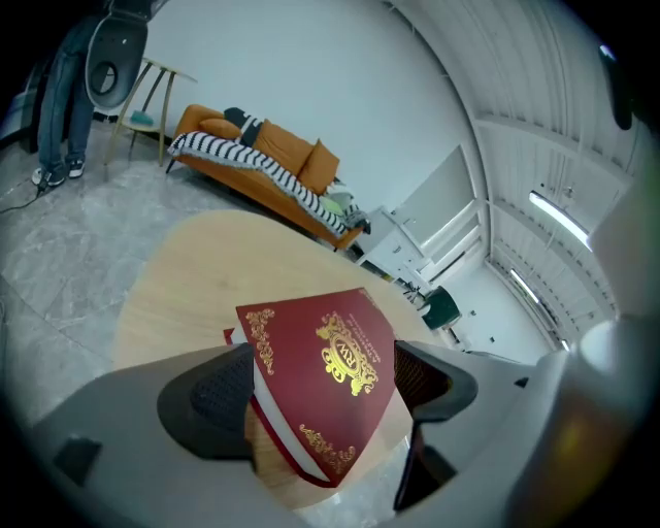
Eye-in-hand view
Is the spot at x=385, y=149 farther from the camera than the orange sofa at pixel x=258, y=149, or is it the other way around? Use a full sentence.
Out of the spot at x=385, y=149 and the orange sofa at pixel x=258, y=149, the one further from the camera is the spot at x=385, y=149.
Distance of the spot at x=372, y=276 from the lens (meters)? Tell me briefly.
The spot at x=372, y=276 is at a depth of 0.6 m.
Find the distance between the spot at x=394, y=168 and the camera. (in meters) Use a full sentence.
Along the camera's viewing axis, the spot at x=394, y=168 is 1.6 m out.
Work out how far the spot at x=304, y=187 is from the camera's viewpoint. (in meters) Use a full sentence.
In this image, the depth of the spot at x=304, y=187 is roughly 1.3 m.
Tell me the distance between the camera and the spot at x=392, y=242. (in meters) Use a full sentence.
The spot at x=392, y=242 appears at a camera distance of 1.8 m.
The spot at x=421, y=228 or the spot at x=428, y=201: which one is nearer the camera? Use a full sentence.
When the spot at x=421, y=228 and the spot at x=428, y=201 are compared by distance to the camera, the closer is the spot at x=428, y=201.
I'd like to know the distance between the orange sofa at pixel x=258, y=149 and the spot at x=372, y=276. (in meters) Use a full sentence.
The direct distance between the orange sofa at pixel x=258, y=149 and the spot at x=372, y=276 works out to 1.4 m.
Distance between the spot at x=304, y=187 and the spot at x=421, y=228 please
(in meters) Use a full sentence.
Between the spot at x=304, y=187 and the spot at x=421, y=228, the distance is 2.1 m.
